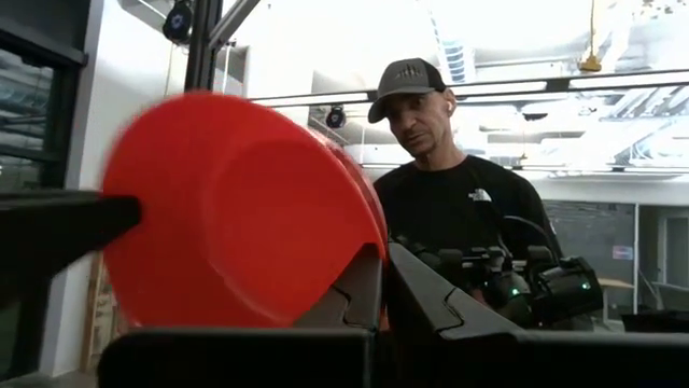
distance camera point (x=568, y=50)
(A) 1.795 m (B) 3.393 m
(B)
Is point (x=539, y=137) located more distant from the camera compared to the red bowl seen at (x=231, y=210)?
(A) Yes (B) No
(A)
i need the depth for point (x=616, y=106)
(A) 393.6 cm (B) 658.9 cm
(A)
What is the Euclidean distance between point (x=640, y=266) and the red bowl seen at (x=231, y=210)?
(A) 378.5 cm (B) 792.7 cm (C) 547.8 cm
(C)
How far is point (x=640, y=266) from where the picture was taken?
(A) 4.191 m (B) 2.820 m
(A)
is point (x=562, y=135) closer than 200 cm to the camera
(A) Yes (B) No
(B)
